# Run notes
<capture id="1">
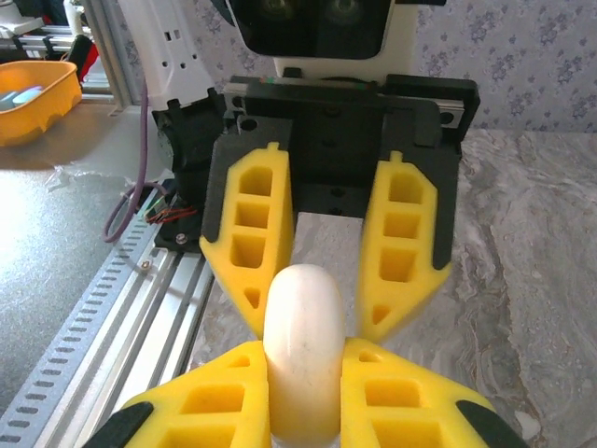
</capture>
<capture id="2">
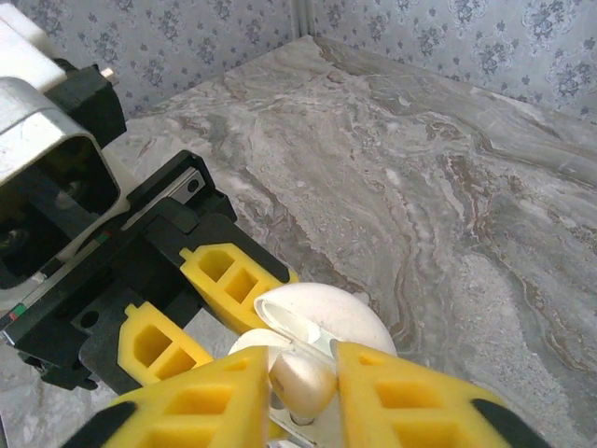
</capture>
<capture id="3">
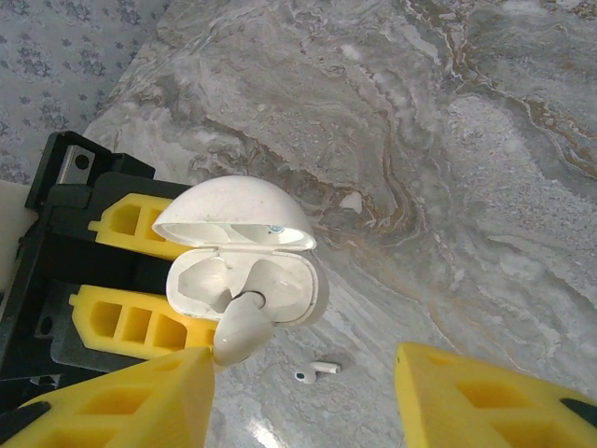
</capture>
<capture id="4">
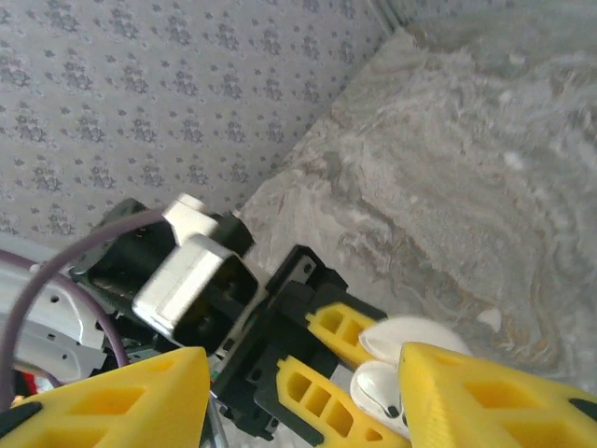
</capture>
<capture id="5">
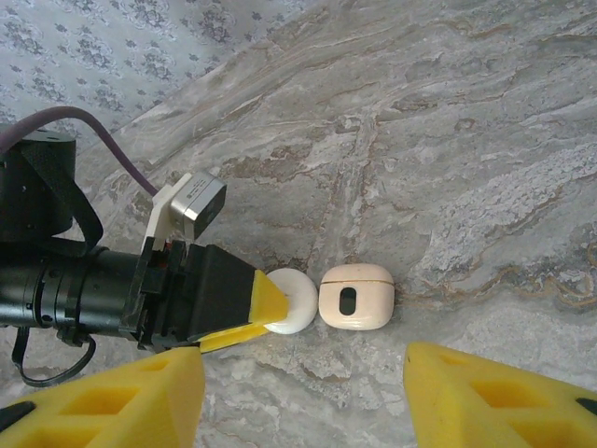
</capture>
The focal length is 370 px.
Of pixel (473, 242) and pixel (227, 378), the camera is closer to pixel (473, 242).
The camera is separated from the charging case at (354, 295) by 10 inches.
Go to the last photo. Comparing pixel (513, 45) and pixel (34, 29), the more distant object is pixel (34, 29).
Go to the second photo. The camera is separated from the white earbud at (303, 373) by 4 inches.
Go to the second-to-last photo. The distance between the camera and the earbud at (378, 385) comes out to 6 inches.
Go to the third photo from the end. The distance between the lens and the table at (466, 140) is 11 inches.
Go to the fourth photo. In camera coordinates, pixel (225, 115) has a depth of 28 inches.
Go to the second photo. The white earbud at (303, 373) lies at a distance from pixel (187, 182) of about 4 inches.
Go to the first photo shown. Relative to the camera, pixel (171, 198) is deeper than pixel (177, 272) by 4 inches.
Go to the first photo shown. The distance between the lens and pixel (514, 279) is 16 inches.
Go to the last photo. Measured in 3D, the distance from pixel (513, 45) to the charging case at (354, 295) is 9 inches.
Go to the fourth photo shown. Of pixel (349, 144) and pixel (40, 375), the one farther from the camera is pixel (349, 144).
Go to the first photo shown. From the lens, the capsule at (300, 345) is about 3 inches away.
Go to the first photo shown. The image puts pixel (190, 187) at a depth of 18 inches.
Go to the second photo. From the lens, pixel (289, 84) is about 25 inches away.
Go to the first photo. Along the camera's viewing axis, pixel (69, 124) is 27 inches out.
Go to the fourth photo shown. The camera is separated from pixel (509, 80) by 18 inches.
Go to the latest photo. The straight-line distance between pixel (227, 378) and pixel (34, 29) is 20 inches.
